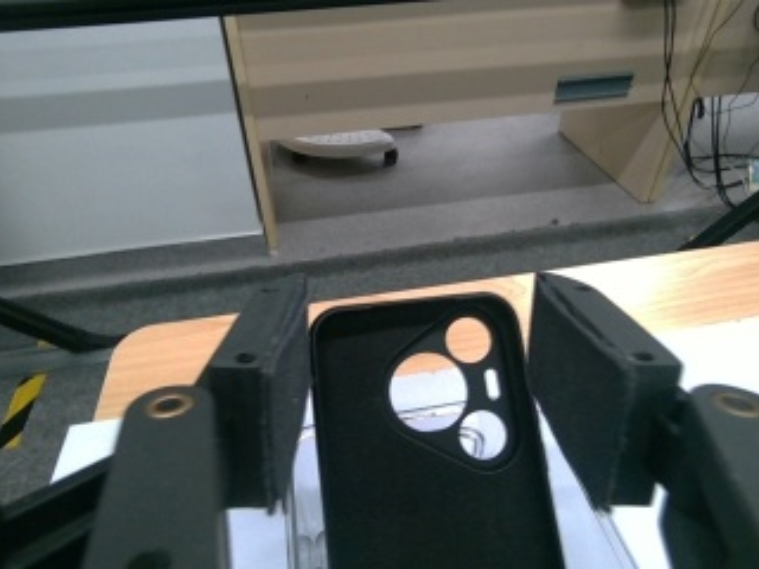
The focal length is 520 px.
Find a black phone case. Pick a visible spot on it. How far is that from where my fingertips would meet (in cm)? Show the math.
Where the fingertips would meet: at (412, 318), depth ≈ 11.4 cm
Black phone case: at (428, 506), depth ≈ 17.3 cm
Ahead = object depth - fingertip depth = 17.3 - 11.4 = 5.9 cm
Right of the fingertips ≈ 1.0 cm
Down from the fingertips ≈ 6.8 cm
Total distance = sqrt(ahead^2 + right^2 + down^2) = sqrt(5.9^2 + 1.0^2 + 6.8^2) = 9.1 cm
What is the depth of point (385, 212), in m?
1.630
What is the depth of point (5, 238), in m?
1.301
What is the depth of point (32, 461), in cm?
101.3
